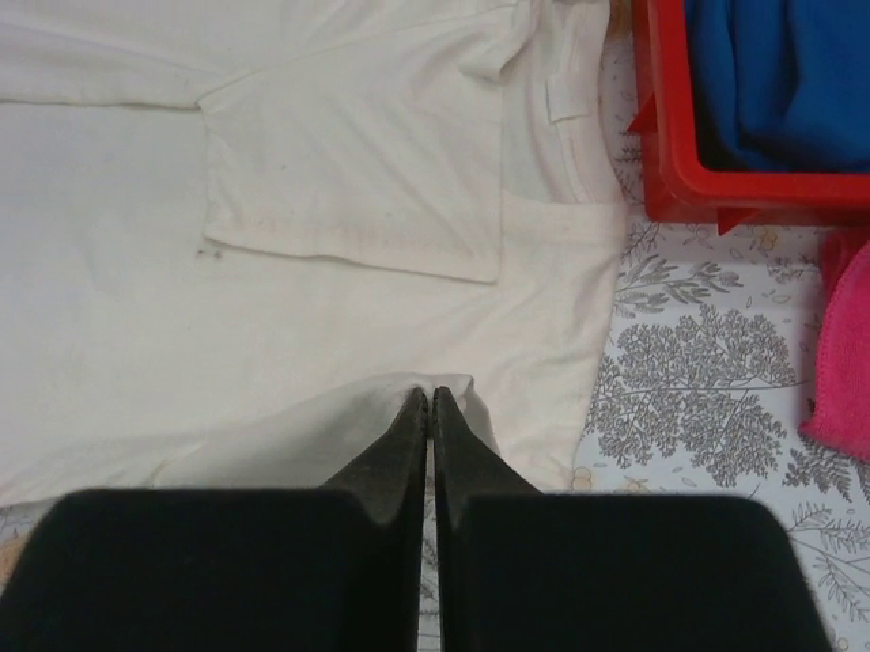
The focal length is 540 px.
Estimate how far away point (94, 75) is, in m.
0.348
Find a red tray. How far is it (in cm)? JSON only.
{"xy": [684, 190], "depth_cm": 26.0}
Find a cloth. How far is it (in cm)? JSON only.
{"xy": [838, 421], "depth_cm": 29.8}
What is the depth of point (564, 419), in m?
0.313
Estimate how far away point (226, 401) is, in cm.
31.2
